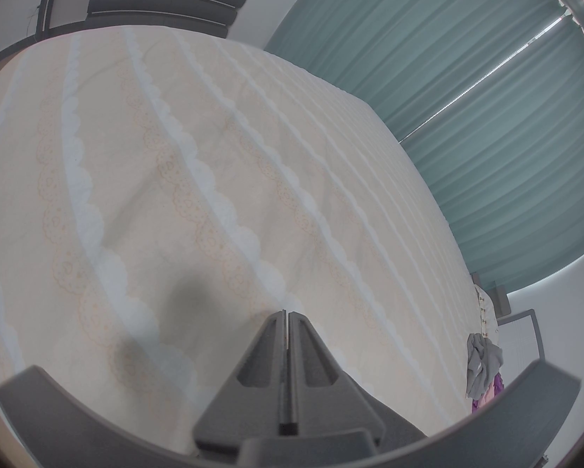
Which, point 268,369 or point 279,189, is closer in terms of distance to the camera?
point 268,369

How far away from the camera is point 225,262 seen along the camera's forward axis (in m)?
0.11

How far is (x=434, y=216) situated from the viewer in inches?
23.97

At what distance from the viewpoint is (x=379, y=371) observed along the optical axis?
148 mm

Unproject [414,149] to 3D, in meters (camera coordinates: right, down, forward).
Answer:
(0.940, -0.631, 1.147)

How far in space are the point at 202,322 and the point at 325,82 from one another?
754mm

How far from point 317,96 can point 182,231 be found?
0.43 meters

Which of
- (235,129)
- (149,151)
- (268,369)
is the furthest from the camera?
(235,129)

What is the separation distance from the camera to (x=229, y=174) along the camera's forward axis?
0.13 m

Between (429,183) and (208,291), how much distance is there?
1.61m

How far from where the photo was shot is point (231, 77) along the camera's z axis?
195mm

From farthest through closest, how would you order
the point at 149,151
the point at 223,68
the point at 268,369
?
the point at 223,68
the point at 149,151
the point at 268,369

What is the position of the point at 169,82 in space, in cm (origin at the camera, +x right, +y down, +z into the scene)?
(-12.8, -15.7, 13.0)

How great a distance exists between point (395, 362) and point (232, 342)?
7.43 inches

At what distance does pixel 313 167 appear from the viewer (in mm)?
208

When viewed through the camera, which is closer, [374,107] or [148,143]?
[148,143]

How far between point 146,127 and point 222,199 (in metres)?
0.09

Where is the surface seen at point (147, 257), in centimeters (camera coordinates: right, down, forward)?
(-7.7, 1.3, 8.2)

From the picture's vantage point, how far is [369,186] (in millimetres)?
290

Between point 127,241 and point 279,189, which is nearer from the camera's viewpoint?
point 127,241

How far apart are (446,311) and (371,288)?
13.06 inches

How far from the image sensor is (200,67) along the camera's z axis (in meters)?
0.17

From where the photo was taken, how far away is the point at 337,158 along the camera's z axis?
260 millimetres
